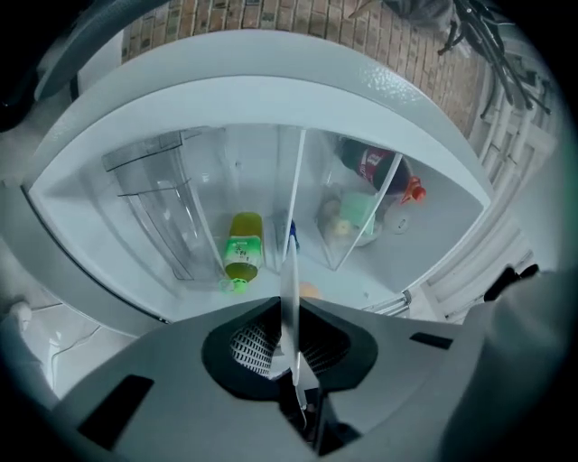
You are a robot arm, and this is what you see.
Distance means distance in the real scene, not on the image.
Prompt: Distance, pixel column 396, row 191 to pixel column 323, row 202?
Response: 34.0 centimetres

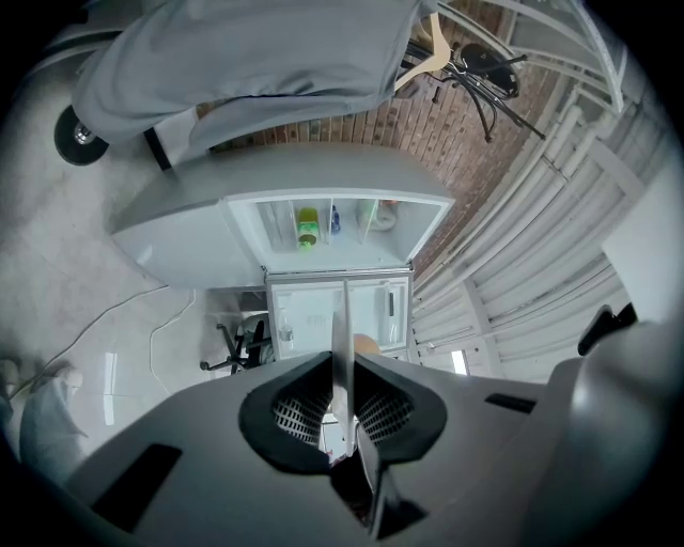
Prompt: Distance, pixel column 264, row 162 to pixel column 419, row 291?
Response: 258.7 centimetres

